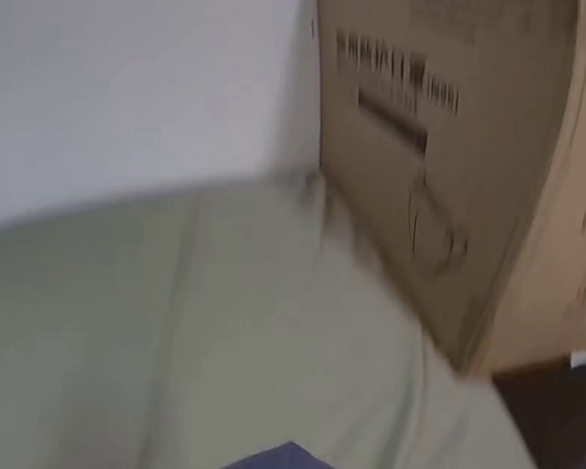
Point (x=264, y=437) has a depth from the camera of 42 centimetres.
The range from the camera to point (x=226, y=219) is 78 centimetres.
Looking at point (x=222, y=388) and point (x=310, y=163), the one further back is point (x=310, y=163).
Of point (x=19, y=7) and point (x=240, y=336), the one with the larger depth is point (x=19, y=7).
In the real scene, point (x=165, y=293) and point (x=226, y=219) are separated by 22 centimetres, point to point.
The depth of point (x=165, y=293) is 60 centimetres.
